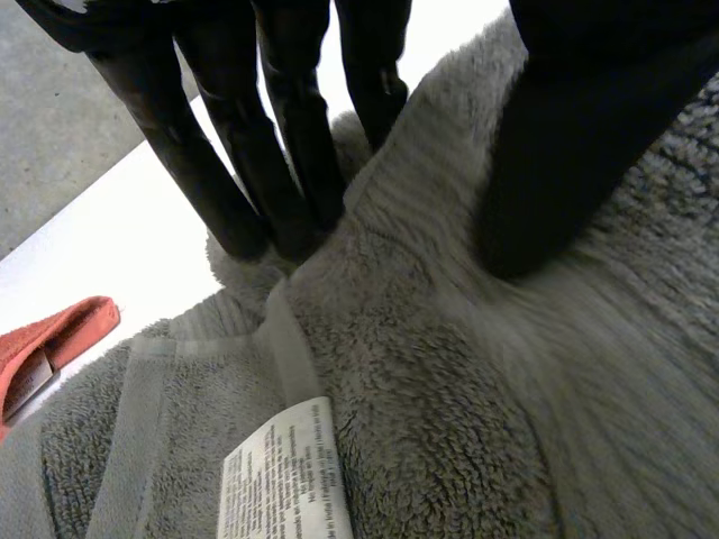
The distance from the camera to the orange cloth at (56,337) is 0.257 meters.
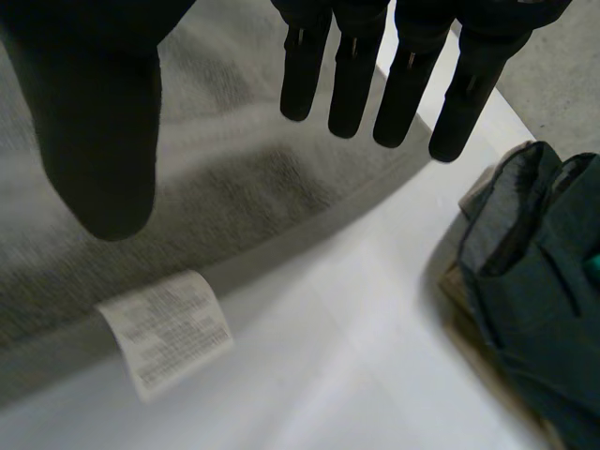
The distance from the camera to the spot at pixel (299,339) is 0.209 meters.
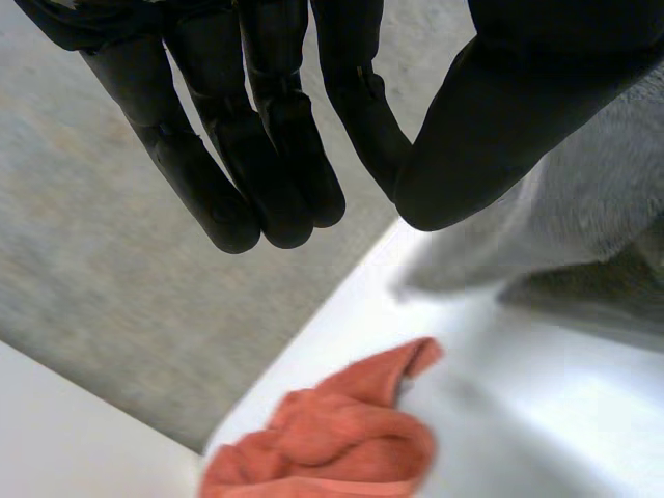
The distance from the camera to the crumpled orange cloth at (332,436) is 0.379 meters.
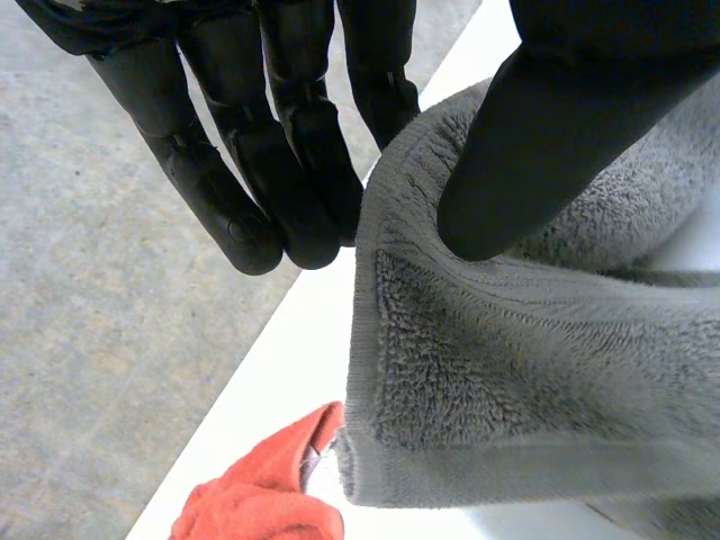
The distance from the camera to the spot at pixel (234,514) is 0.360 meters.
